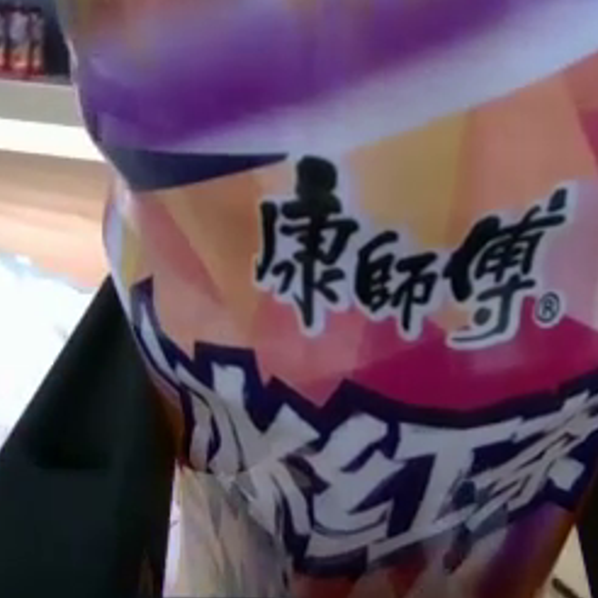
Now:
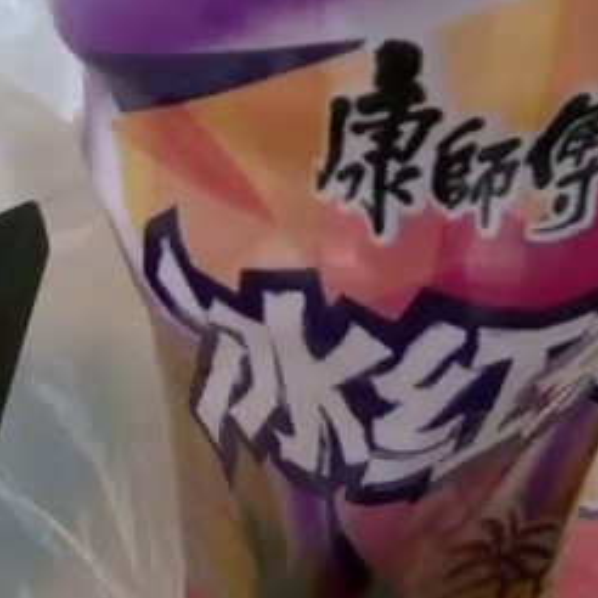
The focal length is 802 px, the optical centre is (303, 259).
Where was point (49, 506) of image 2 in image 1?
out of view
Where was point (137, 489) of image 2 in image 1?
out of view
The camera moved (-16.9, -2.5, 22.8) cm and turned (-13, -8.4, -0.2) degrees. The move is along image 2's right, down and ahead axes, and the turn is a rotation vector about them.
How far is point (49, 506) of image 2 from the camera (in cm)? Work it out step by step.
Same point in image 1: out of view, so can't triangulate
Estimated depth ≈ 17.3 cm
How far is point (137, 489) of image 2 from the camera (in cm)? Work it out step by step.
Same point in image 1: out of view, so can't triangulate
Estimated depth ≈ 17.9 cm
